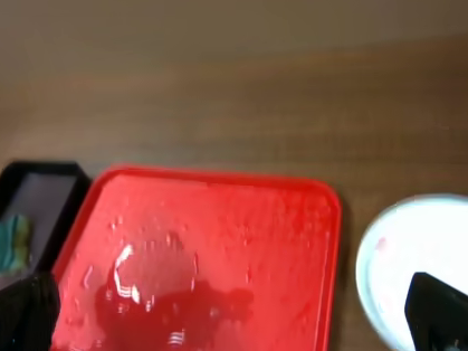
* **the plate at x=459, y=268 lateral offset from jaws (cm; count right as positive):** +25.0
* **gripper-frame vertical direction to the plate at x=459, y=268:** down
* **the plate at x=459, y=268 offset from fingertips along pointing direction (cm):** 24.0
